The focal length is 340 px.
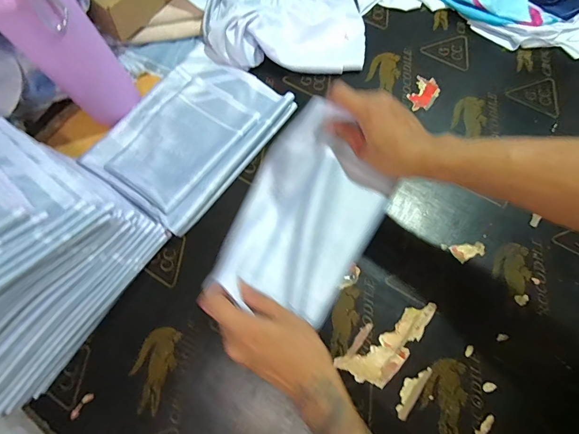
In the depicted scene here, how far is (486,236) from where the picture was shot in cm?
50.3

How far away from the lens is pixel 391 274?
0.495 m

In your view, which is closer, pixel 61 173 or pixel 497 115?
pixel 61 173

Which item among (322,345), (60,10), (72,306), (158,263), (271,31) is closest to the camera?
(322,345)

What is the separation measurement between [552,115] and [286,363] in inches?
23.42

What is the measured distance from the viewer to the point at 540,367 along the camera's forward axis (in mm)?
442

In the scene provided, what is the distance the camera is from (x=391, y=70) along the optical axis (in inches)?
23.85

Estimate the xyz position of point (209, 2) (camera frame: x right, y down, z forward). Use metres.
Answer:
(-0.136, -0.366, 0.587)

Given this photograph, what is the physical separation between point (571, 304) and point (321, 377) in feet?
1.282

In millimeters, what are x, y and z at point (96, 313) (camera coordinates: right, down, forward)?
(-265, 133, 481)

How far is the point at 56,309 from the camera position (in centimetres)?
43.2

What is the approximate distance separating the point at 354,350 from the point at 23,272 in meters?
0.402

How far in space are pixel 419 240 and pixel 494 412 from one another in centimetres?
24.0

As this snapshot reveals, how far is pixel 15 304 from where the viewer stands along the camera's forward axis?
387 mm

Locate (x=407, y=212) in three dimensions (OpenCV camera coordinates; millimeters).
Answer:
(185, -7, 526)

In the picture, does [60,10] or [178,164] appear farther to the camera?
[178,164]

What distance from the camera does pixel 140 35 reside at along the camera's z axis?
0.588 metres

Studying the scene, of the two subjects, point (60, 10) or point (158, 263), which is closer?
point (60, 10)

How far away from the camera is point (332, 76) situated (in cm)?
60.7

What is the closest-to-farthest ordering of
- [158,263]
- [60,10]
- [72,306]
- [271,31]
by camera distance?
[60,10] < [72,306] < [158,263] < [271,31]

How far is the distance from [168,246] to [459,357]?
0.442 m

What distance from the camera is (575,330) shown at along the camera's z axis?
1.478 ft

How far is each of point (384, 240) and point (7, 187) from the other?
48.4 cm
